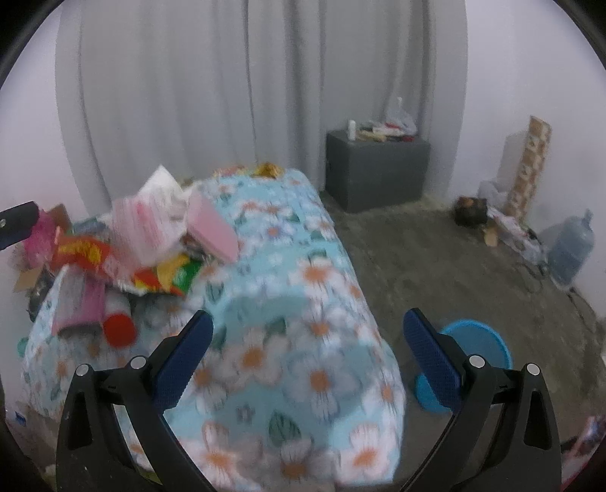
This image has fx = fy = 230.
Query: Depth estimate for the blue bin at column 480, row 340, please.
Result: It's about 19.1 in away.
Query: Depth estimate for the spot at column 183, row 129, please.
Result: It's about 35.9 in away.
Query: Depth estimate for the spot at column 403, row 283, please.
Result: It's about 34.7 in away.
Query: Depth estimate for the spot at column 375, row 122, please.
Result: It's about 47.8 in away.
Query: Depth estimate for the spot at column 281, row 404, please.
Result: It's about 6.3 in away.
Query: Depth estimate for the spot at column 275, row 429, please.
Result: It's about 5.6 in away.
